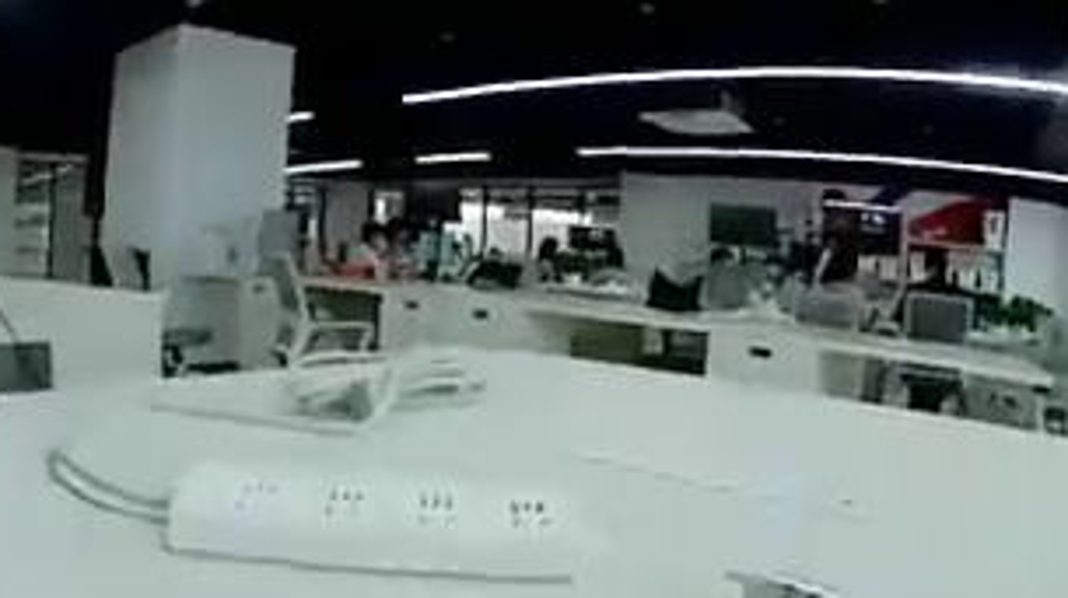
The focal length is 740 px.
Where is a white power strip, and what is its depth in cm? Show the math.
Location: (383, 526)
Edge pixels: (173, 509), (586, 536)
Apparent size = √((586 - 173)² + (536 - 509)²) = 414 px
Physical size ≈ 20.3 cm
Depth = focal length · physical size / apparent size = 740 · 20.3 / 414 = 36.3 cm
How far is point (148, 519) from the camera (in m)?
0.391
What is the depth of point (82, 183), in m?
5.200
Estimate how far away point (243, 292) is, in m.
4.006
